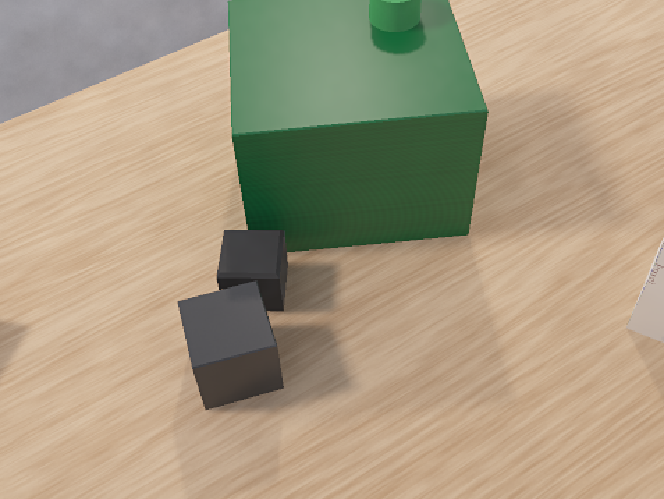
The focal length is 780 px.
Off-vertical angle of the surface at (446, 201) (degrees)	0
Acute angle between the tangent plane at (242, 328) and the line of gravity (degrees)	90
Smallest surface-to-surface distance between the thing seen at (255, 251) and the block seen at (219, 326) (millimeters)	5
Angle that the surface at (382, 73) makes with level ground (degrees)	0
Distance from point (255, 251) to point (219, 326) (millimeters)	36
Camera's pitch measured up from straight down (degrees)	40
